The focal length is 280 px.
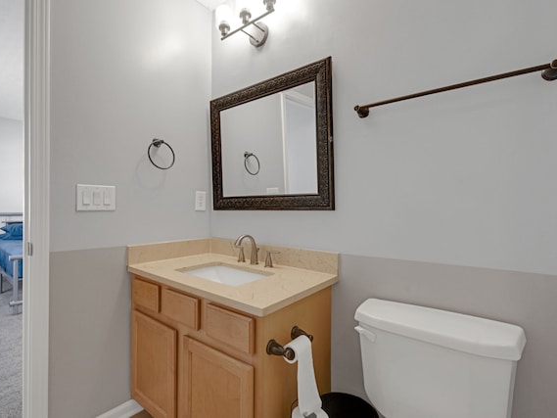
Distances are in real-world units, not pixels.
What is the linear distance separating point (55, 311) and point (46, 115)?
86 centimetres

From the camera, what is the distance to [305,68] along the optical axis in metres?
1.39

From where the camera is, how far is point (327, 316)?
130 cm

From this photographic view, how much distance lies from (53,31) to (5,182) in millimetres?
4440

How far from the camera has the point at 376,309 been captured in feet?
3.50

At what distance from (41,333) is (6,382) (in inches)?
40.1

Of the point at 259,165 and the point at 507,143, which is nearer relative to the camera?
the point at 507,143

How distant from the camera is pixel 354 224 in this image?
4.20ft

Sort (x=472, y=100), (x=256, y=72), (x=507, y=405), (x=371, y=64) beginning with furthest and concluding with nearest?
(x=256, y=72), (x=371, y=64), (x=472, y=100), (x=507, y=405)

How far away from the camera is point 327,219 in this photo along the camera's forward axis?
136 cm

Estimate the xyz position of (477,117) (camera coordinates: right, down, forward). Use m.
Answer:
(0.68, -0.31, 1.01)

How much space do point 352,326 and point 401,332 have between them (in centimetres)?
36

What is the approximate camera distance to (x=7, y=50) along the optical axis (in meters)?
2.37

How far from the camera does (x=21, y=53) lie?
2.43 meters

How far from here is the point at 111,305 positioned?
1.41 metres

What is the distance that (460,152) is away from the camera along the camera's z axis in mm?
1033

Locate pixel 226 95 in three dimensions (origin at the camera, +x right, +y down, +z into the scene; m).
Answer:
(-0.32, -0.70, 1.73)

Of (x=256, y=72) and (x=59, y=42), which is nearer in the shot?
(x=59, y=42)

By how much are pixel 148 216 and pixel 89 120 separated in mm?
546

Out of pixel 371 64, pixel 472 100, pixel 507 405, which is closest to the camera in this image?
pixel 507 405

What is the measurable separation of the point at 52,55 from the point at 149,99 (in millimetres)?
442

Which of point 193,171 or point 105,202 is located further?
point 193,171

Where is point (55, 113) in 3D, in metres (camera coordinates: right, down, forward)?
(-0.99, -0.42, 1.22)
